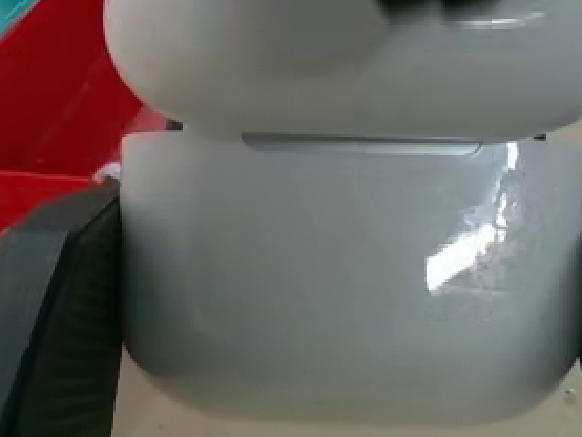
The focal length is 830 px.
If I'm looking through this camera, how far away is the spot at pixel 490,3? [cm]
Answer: 8 cm
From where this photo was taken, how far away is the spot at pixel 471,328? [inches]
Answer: 3 in
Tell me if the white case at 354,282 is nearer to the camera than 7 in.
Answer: Yes
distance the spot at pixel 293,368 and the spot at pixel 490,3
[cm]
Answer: 4 cm
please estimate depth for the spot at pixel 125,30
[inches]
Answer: 3 in
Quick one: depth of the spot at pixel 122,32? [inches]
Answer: 3 in
